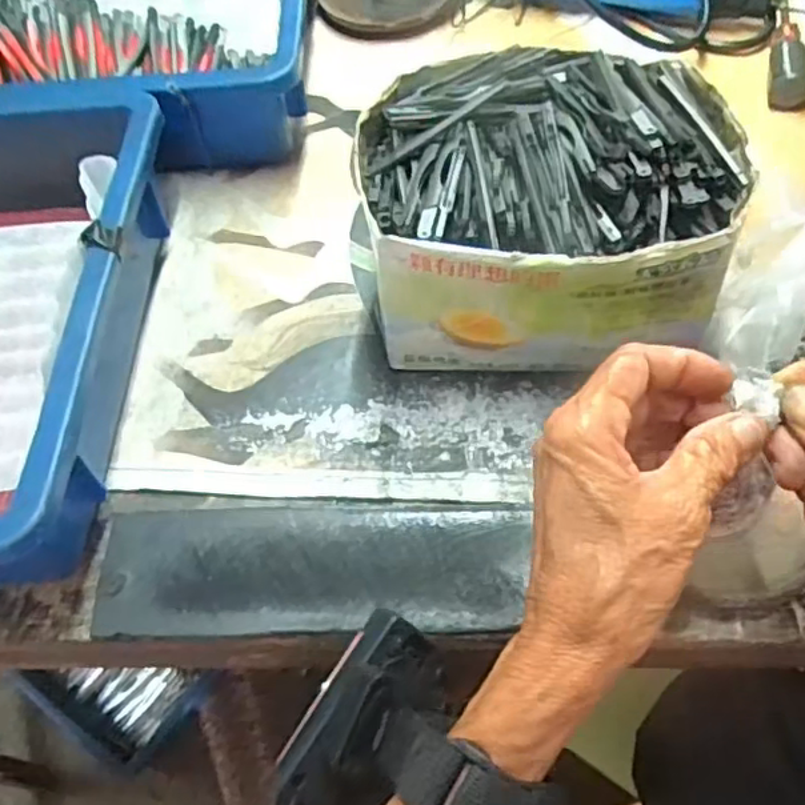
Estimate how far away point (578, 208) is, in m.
0.34
